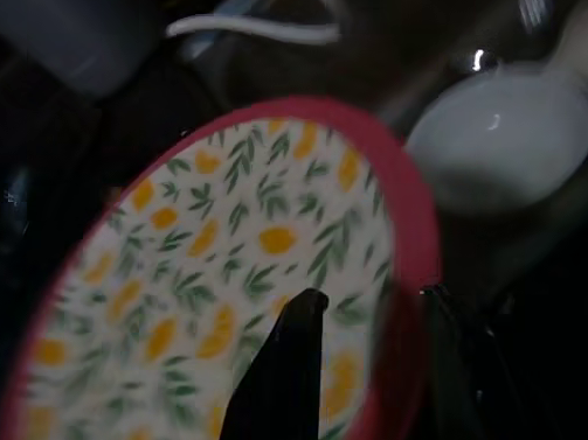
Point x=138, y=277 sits 23 cm from the camera.
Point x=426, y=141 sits 45 cm from the camera.
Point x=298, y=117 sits 21 cm from the camera.
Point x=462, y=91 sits 45 cm from the camera.
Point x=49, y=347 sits 24 cm from the camera.
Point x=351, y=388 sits 13 cm from the camera.
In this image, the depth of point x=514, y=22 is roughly 47 cm.
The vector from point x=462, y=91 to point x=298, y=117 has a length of 30 cm.
